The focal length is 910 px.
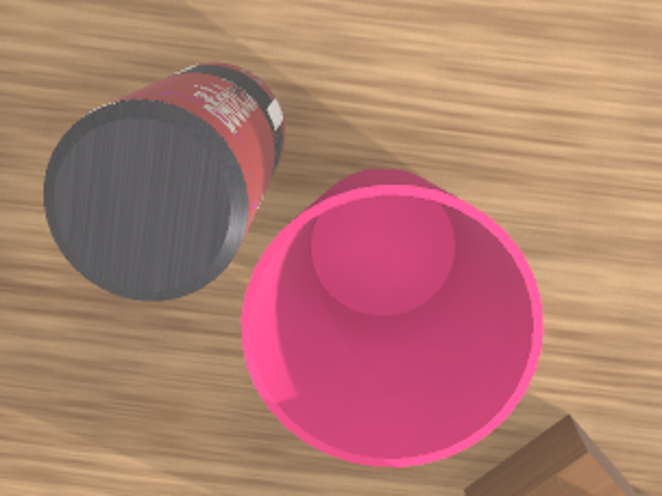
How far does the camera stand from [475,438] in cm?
28.3

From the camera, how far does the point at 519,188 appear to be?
36.2 centimetres

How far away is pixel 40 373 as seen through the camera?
0.389 metres

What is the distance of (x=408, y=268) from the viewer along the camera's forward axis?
0.368m

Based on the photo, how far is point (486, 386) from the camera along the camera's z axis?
0.969 ft

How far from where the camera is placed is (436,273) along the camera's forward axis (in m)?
0.368

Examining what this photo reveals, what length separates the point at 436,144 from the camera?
1.174ft

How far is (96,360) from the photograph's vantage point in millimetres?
387
